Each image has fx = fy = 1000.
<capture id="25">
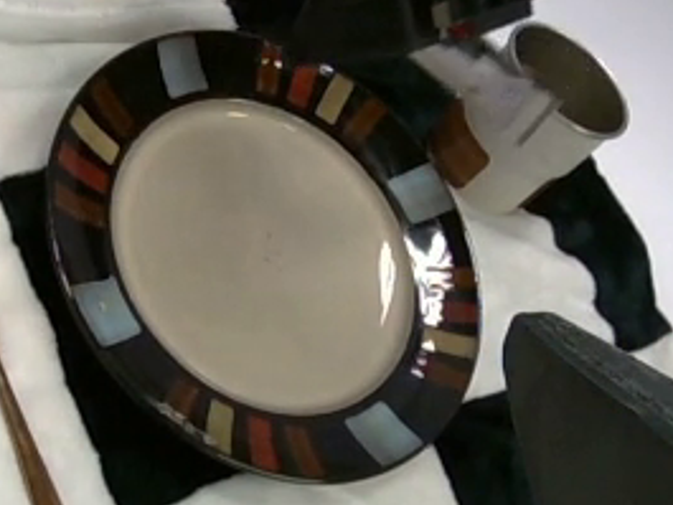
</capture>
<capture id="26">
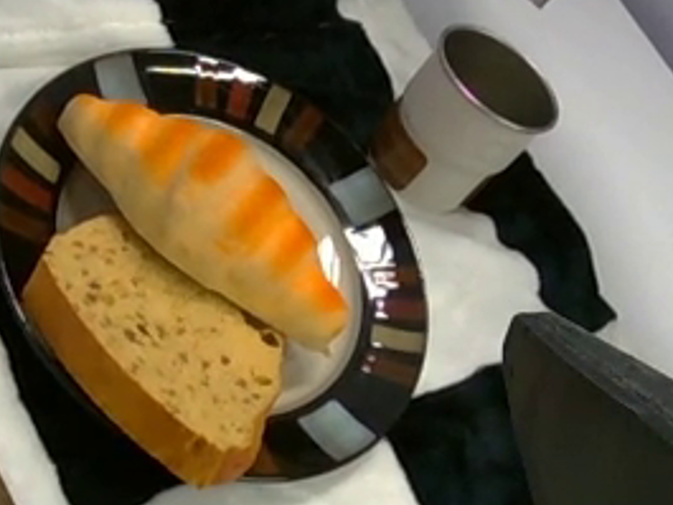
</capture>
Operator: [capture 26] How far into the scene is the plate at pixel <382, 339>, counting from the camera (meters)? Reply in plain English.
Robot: The plate at pixel <382, 339> lies at roughly 0.489 m from the camera.
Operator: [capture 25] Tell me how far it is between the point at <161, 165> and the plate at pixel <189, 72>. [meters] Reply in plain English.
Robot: The point at <161, 165> and the plate at pixel <189, 72> sit about 0.051 m from each other.
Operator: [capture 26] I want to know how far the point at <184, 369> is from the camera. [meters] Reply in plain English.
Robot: From the look of it, the point at <184, 369> is 0.386 m from the camera.
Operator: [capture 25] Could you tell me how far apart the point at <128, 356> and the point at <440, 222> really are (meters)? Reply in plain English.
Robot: The 3D distance between the point at <128, 356> and the point at <440, 222> comes to 0.194 m.
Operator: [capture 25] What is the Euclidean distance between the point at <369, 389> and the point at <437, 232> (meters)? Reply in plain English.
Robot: The straight-line distance between the point at <369, 389> and the point at <437, 232> is 0.099 m.
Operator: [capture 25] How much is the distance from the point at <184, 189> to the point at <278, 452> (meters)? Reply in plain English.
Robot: In the real scene, the point at <184, 189> and the point at <278, 452> are separated by 0.127 m, point to point.
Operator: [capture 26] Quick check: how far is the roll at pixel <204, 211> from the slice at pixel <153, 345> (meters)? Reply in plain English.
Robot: In the real scene, the roll at pixel <204, 211> and the slice at pixel <153, 345> are separated by 0.060 m, point to point.
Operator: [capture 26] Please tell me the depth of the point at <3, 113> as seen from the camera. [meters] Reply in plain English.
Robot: The estimated depth of the point at <3, 113> from the camera is 0.441 m.
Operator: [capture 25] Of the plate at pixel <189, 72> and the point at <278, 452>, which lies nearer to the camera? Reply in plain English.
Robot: Measured from the camera, the closer of the plate at pixel <189, 72> and the point at <278, 452> is the point at <278, 452>.
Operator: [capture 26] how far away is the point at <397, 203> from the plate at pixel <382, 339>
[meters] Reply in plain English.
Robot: A straight line from the plate at pixel <382, 339> to the point at <397, 203> would be 0.097 m long.
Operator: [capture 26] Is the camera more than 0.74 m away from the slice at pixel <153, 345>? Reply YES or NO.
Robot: NO.
